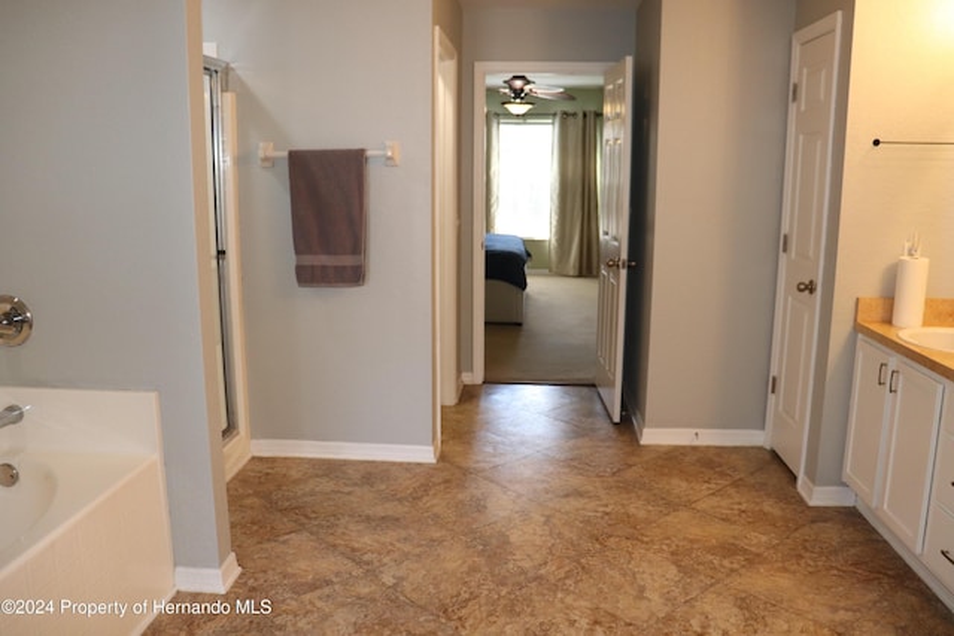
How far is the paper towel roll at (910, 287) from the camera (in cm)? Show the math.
Edges: (913, 256), (907, 328)
True size ≈ 27.8 cm
Size in the image = √((913 − 907)² + (328 − 256)²) = 72 px
Focal length ≈ 780 px
Distance = focal length × true size / size in the image = 780 × 27.8 / 72 = 301.2 cm
